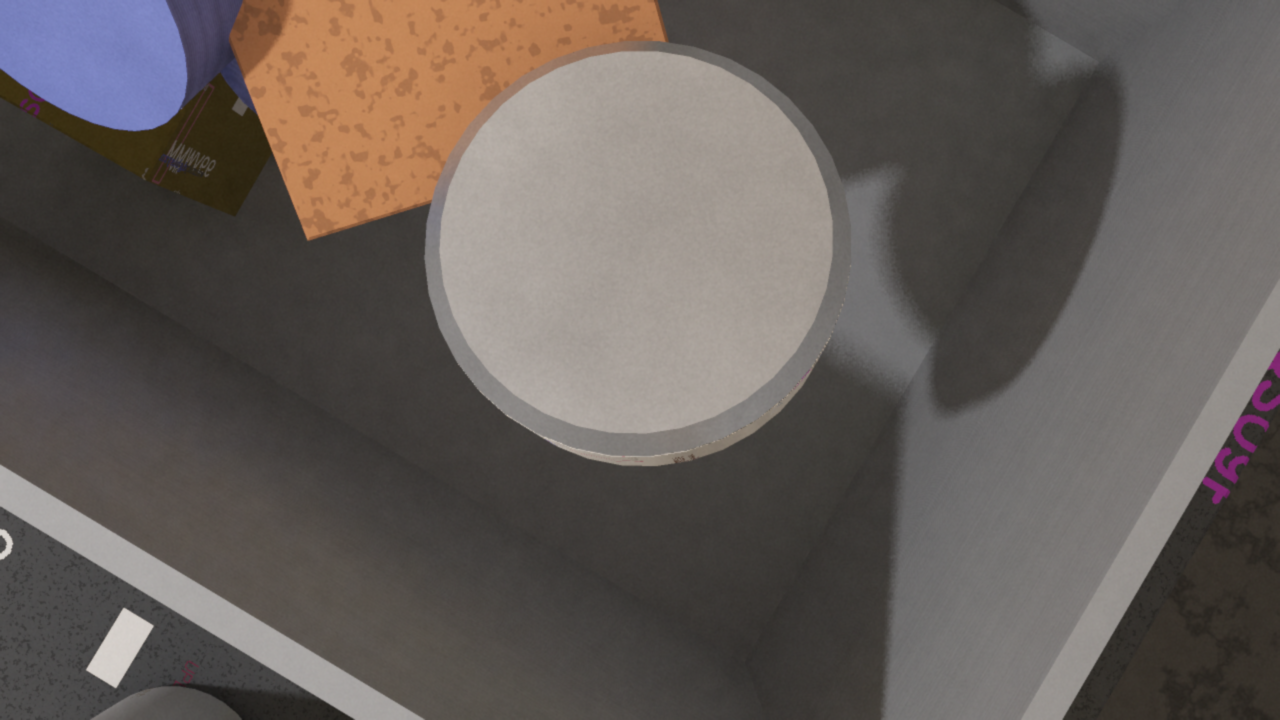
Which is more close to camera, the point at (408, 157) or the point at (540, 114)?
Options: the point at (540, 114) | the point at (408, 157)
the point at (540, 114)
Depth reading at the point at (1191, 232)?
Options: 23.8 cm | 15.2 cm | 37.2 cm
23.8 cm
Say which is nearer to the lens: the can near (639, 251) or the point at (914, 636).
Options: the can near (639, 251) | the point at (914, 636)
the can near (639, 251)
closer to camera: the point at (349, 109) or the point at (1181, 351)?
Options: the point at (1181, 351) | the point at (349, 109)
the point at (1181, 351)
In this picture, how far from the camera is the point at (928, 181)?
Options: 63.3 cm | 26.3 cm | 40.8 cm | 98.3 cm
40.8 cm
